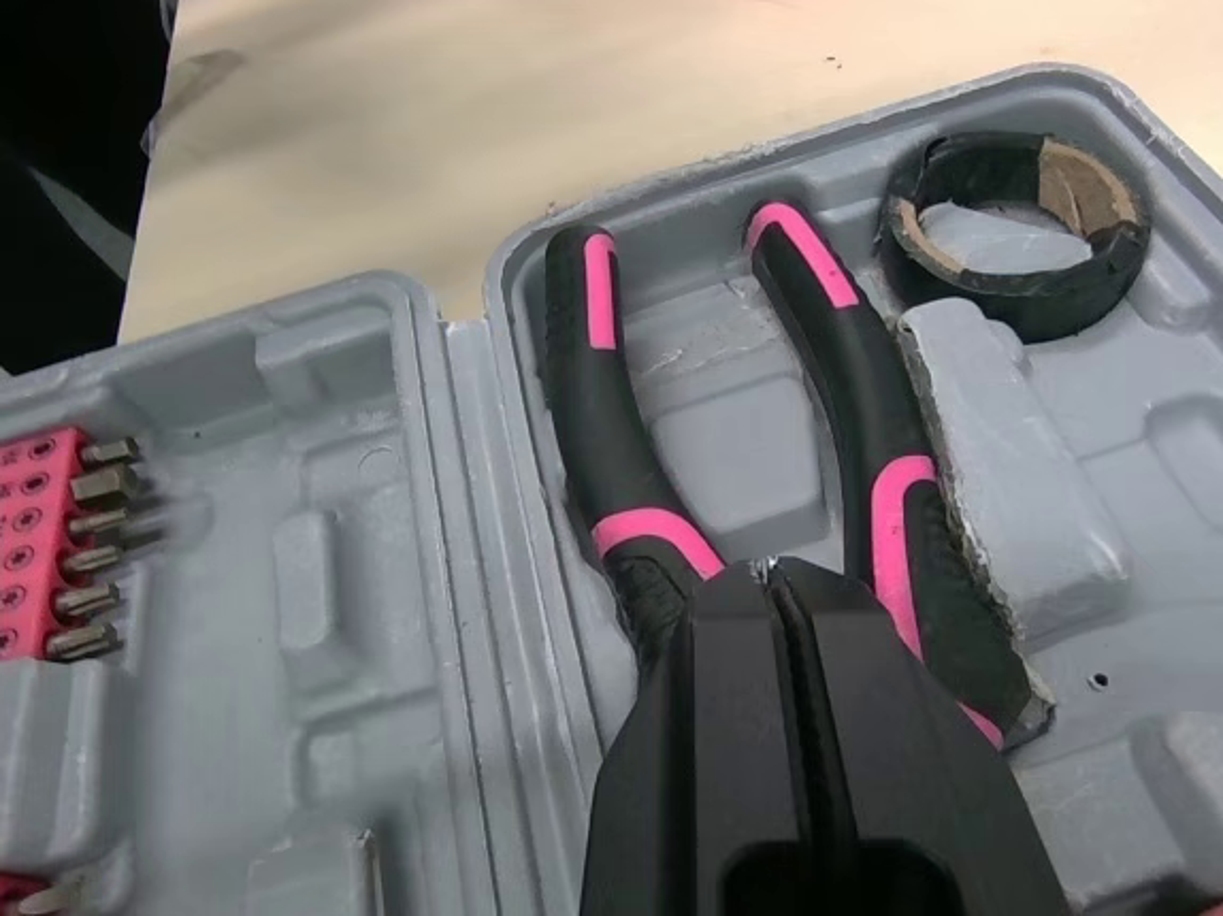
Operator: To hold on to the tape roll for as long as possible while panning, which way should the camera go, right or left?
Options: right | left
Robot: right
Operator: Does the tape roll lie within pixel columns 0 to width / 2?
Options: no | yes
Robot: no
